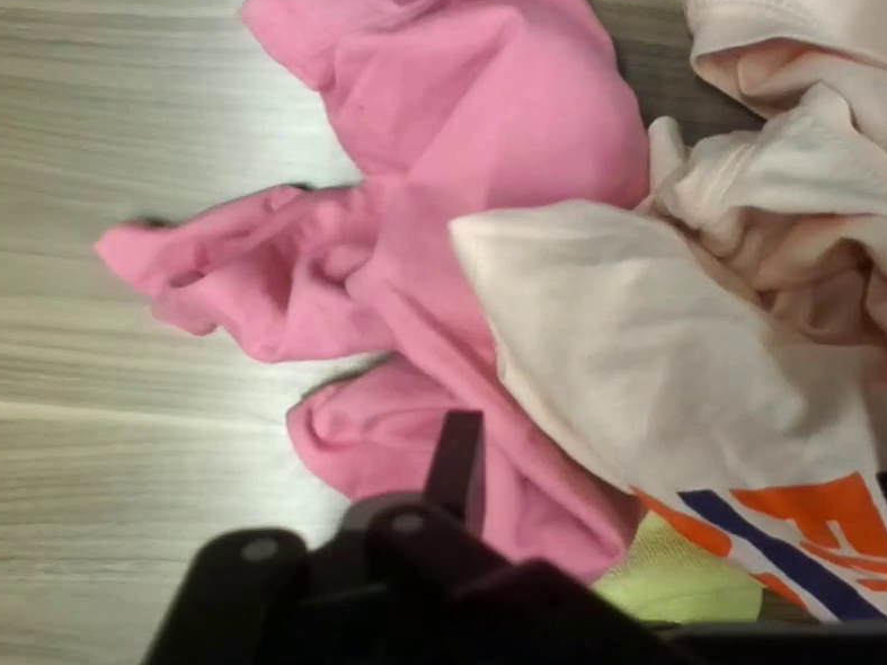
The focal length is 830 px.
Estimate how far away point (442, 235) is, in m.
0.240
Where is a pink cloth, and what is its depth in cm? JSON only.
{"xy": [431, 25], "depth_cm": 23.8}
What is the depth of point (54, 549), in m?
0.338
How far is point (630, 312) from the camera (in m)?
0.211
